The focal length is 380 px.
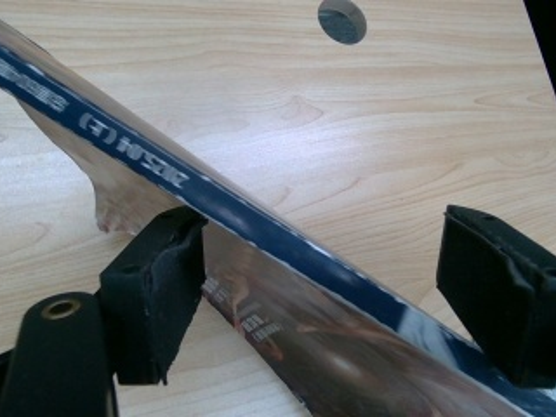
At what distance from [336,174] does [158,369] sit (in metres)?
0.256

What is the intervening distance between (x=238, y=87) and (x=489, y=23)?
11.91 inches

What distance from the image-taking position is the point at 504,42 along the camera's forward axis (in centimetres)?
40.8

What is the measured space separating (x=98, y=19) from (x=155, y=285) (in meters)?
0.281

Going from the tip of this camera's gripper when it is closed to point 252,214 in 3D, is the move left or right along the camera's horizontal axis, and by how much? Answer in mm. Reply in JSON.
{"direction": "left", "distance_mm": 18}

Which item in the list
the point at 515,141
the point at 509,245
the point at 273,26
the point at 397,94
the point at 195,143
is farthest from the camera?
the point at 515,141

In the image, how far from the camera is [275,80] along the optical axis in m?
0.313

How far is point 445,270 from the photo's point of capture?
0.097 meters

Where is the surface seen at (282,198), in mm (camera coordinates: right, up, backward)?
(3, 7, -293)

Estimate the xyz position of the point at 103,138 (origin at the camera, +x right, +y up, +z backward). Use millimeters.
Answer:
(-37, 15, -79)

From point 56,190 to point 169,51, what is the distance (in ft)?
0.436

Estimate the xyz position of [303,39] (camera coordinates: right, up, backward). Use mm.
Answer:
(22, 149, -330)

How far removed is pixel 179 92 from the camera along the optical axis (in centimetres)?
28.6

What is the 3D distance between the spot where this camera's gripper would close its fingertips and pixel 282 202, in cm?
18.1

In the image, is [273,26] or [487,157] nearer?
[273,26]

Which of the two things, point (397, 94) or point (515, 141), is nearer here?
point (397, 94)

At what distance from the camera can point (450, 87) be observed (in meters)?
0.370

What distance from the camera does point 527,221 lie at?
0.364 metres

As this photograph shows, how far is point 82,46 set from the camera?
0.272 meters

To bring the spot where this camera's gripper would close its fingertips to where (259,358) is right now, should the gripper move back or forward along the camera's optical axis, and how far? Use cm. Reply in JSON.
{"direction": "forward", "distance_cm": 15.2}

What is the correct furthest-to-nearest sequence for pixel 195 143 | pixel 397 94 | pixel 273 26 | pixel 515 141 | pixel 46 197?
pixel 515 141
pixel 397 94
pixel 273 26
pixel 195 143
pixel 46 197

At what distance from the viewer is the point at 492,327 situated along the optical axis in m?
0.078

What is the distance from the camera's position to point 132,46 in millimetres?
283

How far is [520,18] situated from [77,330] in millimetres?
534

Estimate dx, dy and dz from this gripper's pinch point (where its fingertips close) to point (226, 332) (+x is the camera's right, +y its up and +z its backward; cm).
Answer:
(-4.8, -8.0, -14.9)

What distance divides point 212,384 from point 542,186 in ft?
1.210

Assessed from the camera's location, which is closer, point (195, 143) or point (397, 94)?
point (195, 143)
